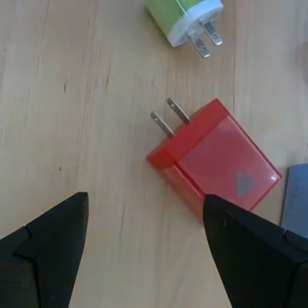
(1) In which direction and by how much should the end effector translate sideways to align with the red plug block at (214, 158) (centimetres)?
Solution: right by 3.7
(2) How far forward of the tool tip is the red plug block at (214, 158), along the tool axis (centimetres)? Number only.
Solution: 3.3
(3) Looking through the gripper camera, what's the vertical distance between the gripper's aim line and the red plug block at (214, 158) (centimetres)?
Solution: up by 0.7
